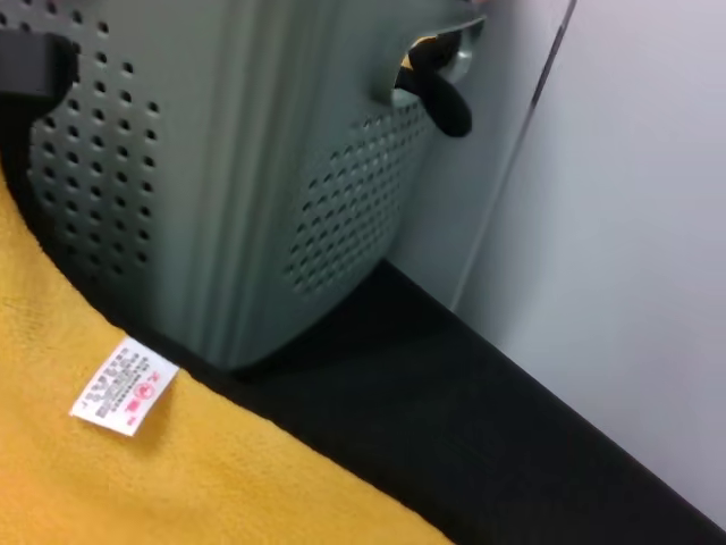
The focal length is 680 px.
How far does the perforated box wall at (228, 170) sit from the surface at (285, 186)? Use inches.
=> 0.9
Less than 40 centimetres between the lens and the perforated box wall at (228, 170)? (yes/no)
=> yes
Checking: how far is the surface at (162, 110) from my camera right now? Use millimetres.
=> 234
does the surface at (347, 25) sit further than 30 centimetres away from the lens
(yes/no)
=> no
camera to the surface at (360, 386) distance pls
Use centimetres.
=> 34.3
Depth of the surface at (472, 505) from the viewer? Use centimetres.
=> 29.9
